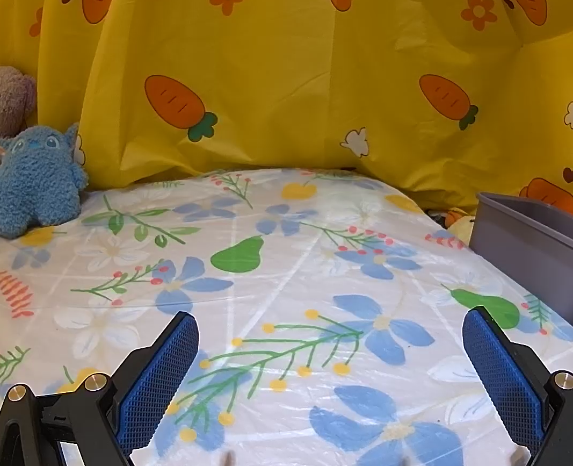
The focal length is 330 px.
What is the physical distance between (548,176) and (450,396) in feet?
1.877

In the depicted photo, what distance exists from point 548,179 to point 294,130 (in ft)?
1.752

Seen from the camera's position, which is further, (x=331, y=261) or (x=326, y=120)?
(x=326, y=120)

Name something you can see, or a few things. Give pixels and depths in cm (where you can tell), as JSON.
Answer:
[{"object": "bin", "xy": [544, 258], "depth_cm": 29.8}, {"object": "blue plush toy", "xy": [37, 183]}, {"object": "yellow carrot-print curtain", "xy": [335, 70], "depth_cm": 48.7}]

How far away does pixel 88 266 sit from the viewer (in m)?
0.349

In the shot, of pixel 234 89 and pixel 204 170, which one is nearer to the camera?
pixel 234 89

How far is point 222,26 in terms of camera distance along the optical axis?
1.656ft

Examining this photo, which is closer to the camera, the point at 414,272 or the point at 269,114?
the point at 414,272

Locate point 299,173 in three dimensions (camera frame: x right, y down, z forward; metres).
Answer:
(0.024, -0.113, 0.612)

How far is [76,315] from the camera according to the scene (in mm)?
272

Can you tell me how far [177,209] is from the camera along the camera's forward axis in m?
0.504

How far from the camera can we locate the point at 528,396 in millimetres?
54

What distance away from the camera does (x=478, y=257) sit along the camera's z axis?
392 mm

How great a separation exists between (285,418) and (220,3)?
0.634 metres

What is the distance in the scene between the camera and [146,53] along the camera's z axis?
484 millimetres

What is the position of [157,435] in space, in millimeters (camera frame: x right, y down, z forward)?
(-91, 134, 177)

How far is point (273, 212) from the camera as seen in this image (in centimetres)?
51.1

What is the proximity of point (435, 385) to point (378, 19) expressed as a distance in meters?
0.631
